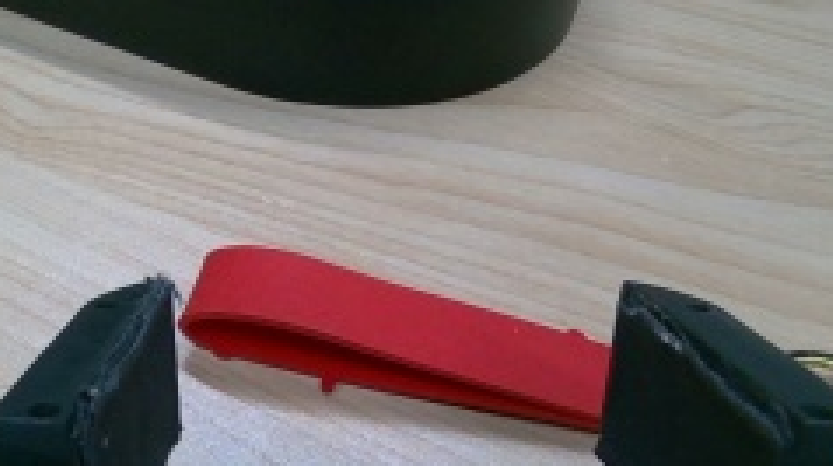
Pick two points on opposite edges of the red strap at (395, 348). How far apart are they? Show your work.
Physical span ≈ 1.9 cm
Endpoints: (384, 392), (412, 290)
Span in the image = √((412 - 384)² + (392 - 290)²) = 106 px
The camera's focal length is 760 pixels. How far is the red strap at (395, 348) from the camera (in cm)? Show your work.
Depth = focal length · physical span / span in the image = 760 · 1.9 / 106 = 13.6 cm
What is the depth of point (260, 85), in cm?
19.2
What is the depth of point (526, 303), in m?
0.156
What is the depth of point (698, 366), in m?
0.078
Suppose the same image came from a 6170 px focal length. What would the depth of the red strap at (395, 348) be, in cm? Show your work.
Depth = focal length · physical span / span in the image = 6170 · 1.9 / 106 = 110.6 cm
